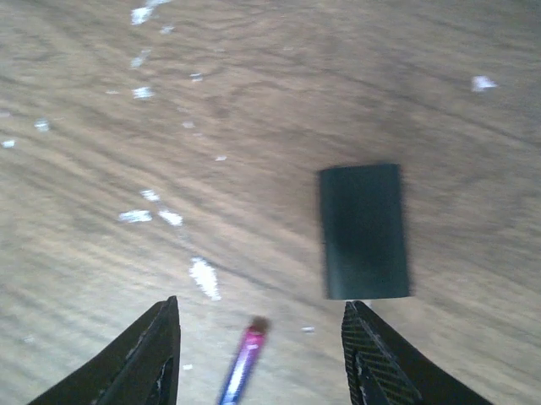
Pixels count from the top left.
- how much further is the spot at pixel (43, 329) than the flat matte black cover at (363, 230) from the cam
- 3 centimetres
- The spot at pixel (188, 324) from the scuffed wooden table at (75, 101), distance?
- 14 centimetres
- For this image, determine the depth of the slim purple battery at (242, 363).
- 16 centimetres
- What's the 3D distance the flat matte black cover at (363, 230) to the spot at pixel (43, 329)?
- 18 centimetres
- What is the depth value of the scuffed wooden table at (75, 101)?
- 18 centimetres
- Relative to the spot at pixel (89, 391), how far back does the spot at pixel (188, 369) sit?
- 12 centimetres
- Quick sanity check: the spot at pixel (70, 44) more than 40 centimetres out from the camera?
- no
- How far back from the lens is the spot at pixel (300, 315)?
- 16 centimetres
